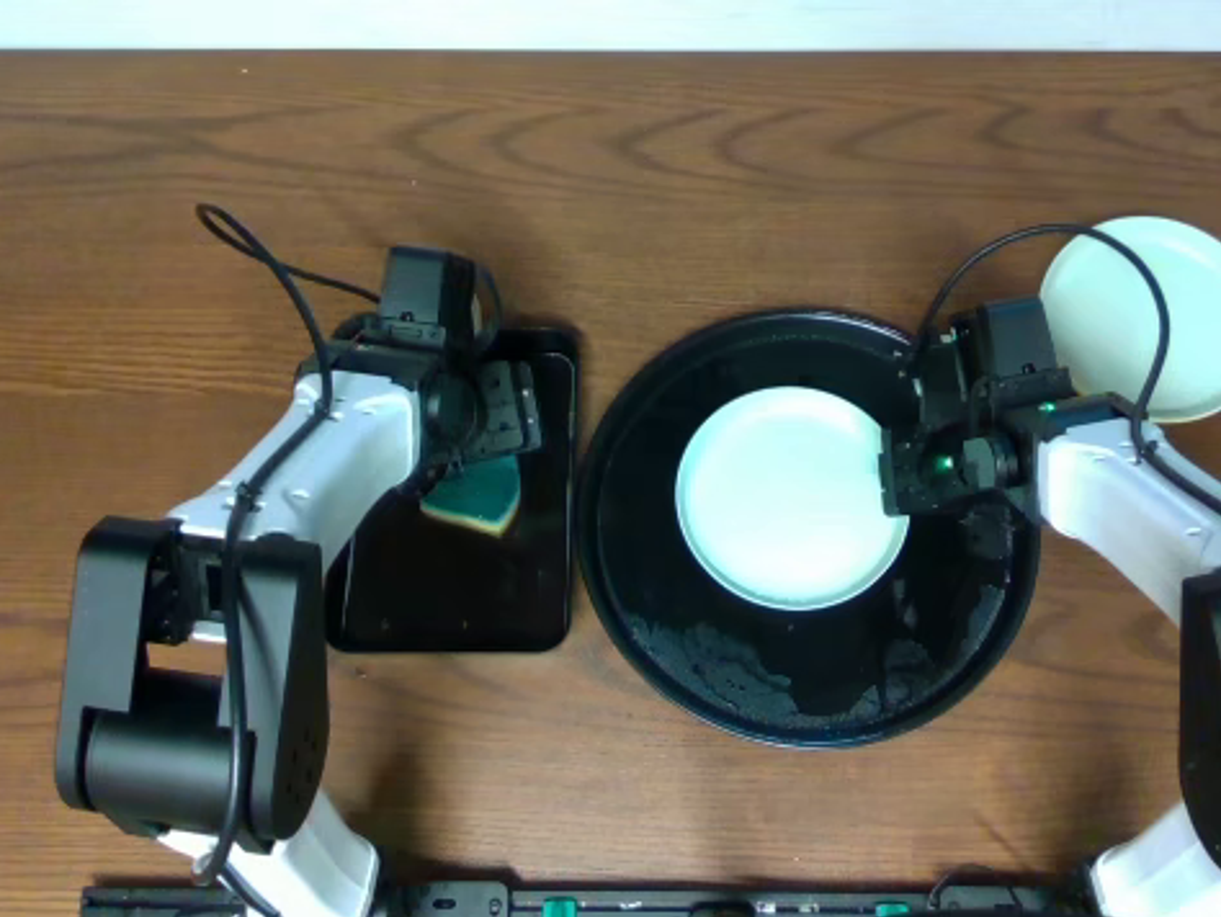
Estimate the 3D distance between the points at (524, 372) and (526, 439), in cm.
5.0
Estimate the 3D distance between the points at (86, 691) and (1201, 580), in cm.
45.2
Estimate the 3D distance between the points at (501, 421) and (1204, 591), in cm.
49.7
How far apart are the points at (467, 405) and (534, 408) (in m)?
0.08
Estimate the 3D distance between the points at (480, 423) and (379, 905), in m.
0.32
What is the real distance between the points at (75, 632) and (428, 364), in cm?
25.7
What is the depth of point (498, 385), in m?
0.84
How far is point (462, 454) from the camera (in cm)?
84.0
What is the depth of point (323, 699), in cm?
51.1
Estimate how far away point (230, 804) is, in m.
0.47
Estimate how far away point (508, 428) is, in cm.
83.7
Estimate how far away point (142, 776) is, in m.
0.47
